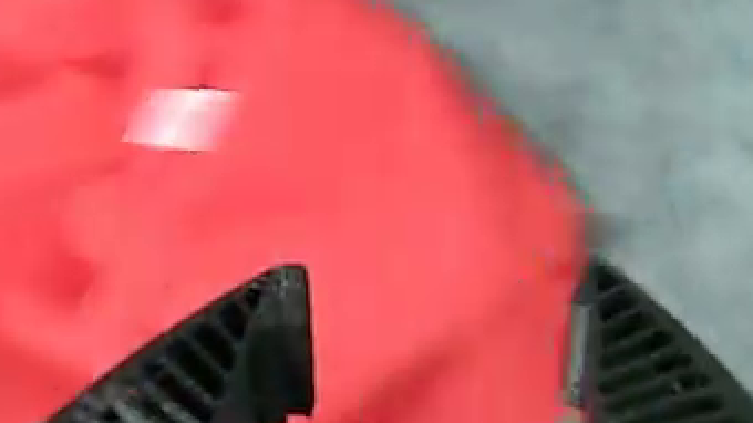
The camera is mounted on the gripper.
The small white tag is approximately 1.6 centimeters in width.
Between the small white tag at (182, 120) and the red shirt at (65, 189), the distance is 3.5 centimeters.
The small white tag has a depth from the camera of 26.4 centimeters.
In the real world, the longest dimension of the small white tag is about 2.5 centimeters.
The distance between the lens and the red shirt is 26.3 centimeters.
